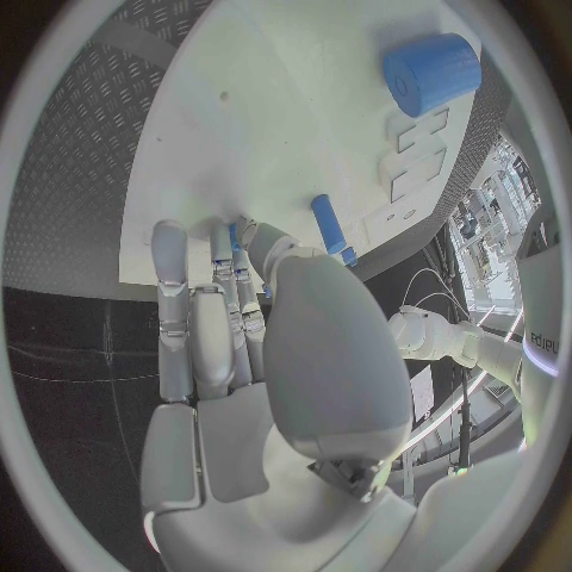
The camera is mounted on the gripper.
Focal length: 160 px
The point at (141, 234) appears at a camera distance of 10.9 cm.
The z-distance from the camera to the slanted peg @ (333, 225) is 12.1 cm.
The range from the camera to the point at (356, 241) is 25.3 cm.
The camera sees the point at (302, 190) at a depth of 13.0 cm.
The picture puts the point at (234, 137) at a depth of 7.8 cm.
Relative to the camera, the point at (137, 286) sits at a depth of 16.9 cm.
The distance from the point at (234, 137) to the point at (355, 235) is 21.3 cm.
